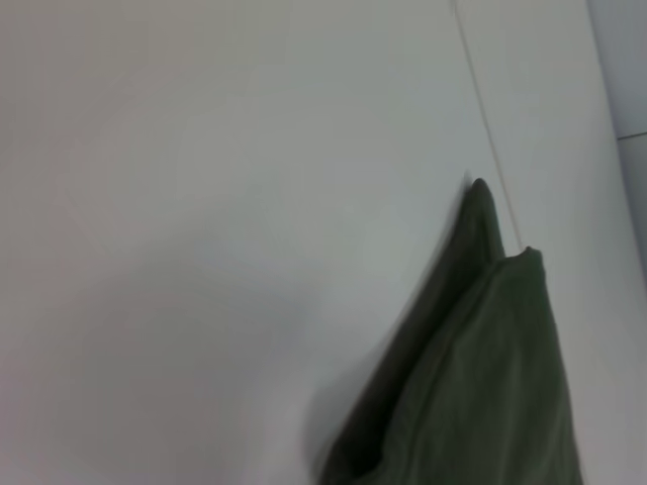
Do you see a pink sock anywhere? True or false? false
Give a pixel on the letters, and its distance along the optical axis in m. can't see any letters
